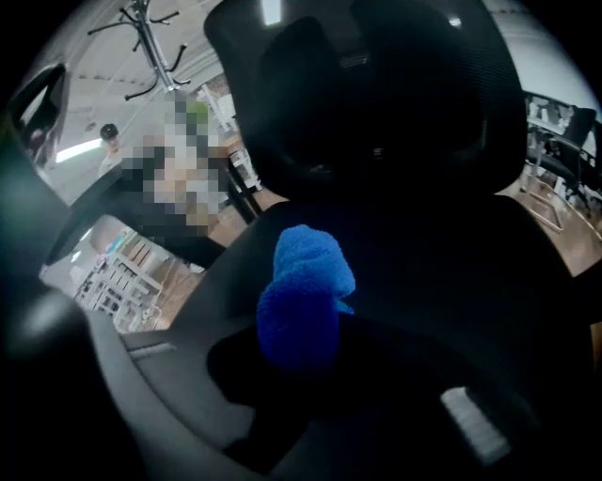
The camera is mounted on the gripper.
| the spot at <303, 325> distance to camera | 6.4 centimeters. |
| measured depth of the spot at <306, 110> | 16.0 centimeters. |
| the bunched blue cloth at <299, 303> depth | 6.6 centimeters. |
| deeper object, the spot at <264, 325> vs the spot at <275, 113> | The spot at <275, 113>. |
